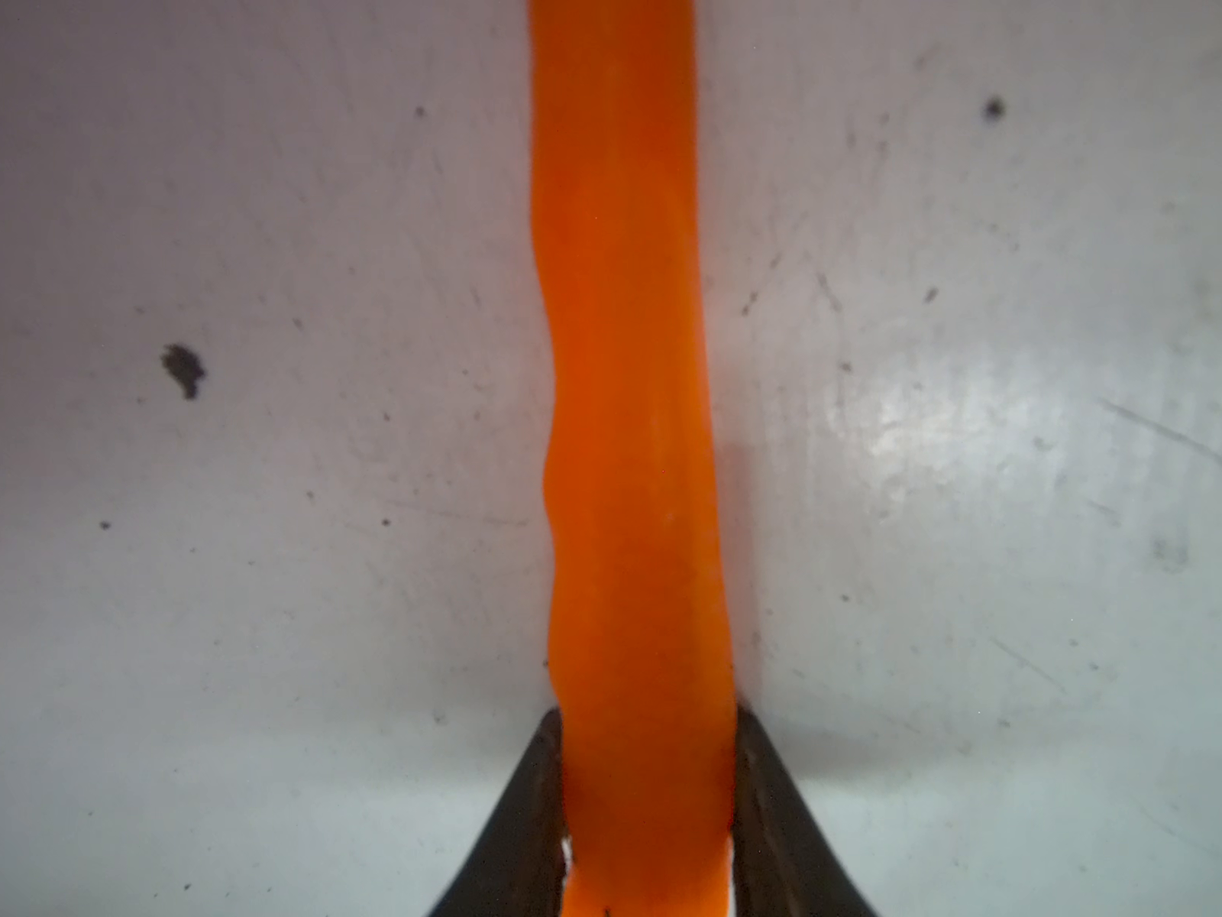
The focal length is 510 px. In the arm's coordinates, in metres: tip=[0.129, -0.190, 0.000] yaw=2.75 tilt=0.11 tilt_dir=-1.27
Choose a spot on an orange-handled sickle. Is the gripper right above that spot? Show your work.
Orange-handled sickle: pixel (667, 823)
Spot straight below the gripper: (641, 741)
Offset right in the picture: about 0.006 m
Offset up in the picture: about 0.002 m
Picture right, in the arm's axes = (cos(yaw), sin(yaw)) = (cos(2.75), sin(2.75)) = (-0.924, 0.382)
Picture up, in the arm's axes = (-sin(yaw), cos(yaw)) = (-0.382, -0.924)
Move = offset right * picture right + offset up * picture up = 0.006 * (-0.924, 0.382) + 0.002 * (-0.382, -0.924) = (-0.006, 0.000) m
Goal = tip + move = (0.129, -0.190) + (-0.006, 0.000) = (0.123, -0.190) m
Distance to move = sqrt((-0.006)^2 + 0.000^2) = 0.006 m
Lined up (within 0.02 m)? 0.006 < 0.02, so yes
